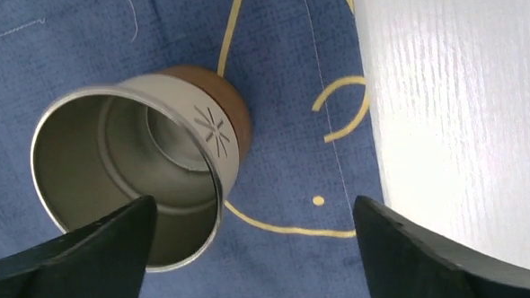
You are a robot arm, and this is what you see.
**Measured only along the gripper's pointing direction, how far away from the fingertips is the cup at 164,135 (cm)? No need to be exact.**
6 centimeters

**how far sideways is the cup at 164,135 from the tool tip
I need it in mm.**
53 millimeters left

